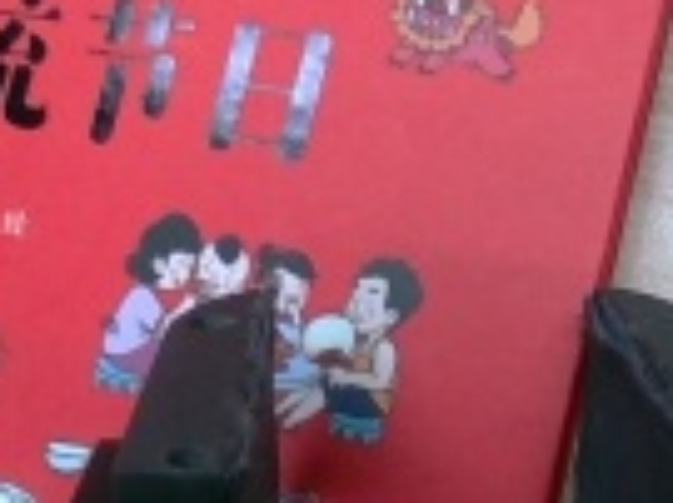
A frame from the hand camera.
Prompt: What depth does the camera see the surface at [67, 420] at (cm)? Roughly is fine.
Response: about 11 cm

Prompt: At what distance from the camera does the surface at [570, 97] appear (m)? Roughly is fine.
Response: about 0.11 m

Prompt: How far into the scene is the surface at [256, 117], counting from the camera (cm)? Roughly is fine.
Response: about 12 cm

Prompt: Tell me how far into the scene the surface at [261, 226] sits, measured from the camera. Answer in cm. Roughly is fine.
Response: about 12 cm

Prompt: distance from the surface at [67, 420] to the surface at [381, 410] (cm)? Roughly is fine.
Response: about 3 cm

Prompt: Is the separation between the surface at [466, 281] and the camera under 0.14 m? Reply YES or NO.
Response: YES

